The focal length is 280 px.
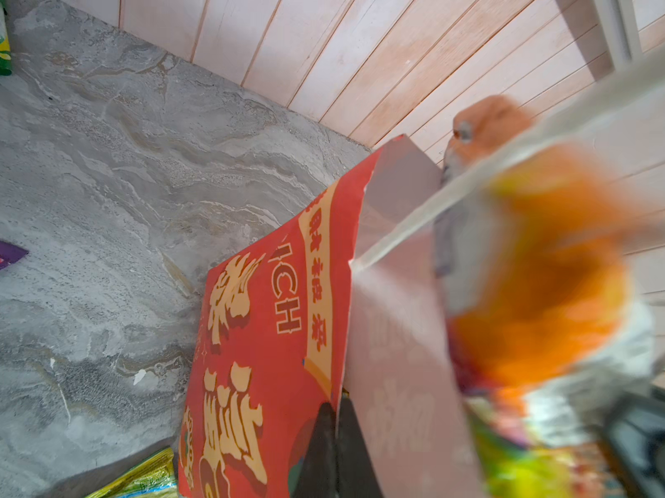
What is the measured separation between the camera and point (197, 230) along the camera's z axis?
327 mm

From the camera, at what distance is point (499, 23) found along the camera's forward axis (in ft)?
1.31

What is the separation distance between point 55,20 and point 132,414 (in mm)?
385

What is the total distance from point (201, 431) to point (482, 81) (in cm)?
59.5

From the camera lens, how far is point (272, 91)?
0.45 metres

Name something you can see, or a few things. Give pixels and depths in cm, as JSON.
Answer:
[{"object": "wall", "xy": [310, 50], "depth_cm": 39.8}]

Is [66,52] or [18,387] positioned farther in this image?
[66,52]

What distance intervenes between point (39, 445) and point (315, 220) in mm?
281

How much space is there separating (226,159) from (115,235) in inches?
6.20

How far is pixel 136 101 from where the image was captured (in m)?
0.33

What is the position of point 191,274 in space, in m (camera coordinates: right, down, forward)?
(-0.155, 0.027, 0.309)

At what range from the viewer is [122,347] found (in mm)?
256

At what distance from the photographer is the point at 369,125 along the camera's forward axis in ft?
1.77

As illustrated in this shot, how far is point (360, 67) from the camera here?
1.414ft

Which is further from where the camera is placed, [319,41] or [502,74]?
[502,74]

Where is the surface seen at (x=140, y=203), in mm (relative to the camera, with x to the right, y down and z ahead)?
(-203, -45, 300)

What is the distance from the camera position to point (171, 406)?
26.4 centimetres

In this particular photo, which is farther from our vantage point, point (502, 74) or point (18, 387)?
point (502, 74)
